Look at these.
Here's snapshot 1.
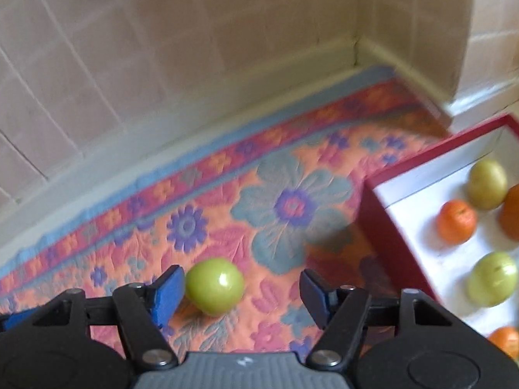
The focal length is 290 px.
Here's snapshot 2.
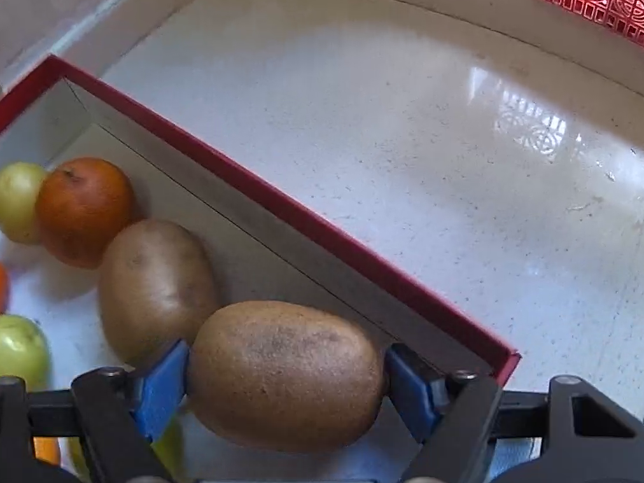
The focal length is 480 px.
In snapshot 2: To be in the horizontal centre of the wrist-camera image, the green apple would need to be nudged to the right.
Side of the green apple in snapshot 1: right.
